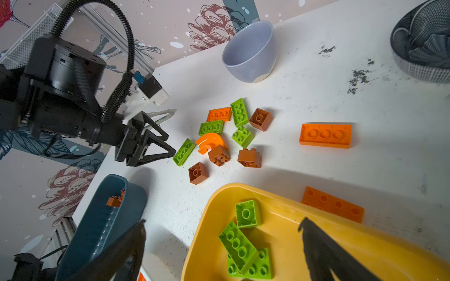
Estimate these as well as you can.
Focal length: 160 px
With pixel columns counted from the left edge, is the yellow tray seen at (396, 260)'s column minus the centre column positive or negative?
Positive
Treating the image as a 2D array with row 0 at the bottom, is the green brick seen at (242, 253) in a higher-numbered row than the green square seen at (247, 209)?
No
If this image loads line by line from the bottom up, which of the green brick seen at (242, 253) or the green square appears on screen first?
The green brick
